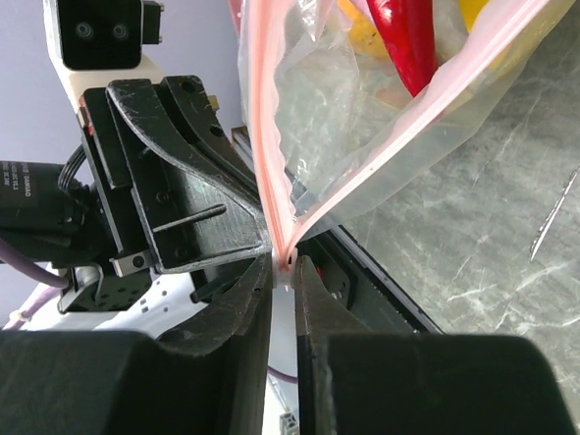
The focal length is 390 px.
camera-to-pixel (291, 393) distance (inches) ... 31.2
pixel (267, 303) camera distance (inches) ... 4.8
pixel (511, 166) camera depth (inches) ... 8.7
